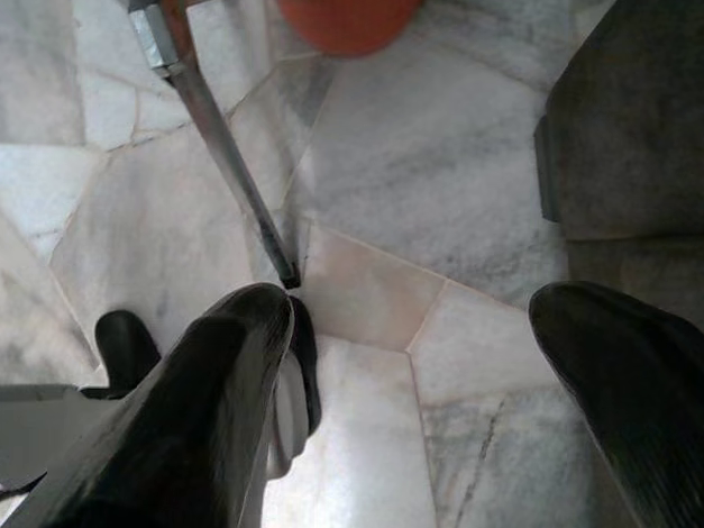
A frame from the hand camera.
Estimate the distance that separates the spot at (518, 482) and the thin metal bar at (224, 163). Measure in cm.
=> 56.7 cm
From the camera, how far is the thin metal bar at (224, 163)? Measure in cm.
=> 40.7 cm
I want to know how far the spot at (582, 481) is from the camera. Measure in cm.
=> 62.5 cm
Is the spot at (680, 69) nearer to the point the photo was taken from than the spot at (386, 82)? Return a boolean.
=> True
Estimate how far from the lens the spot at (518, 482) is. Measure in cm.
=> 63.0 cm
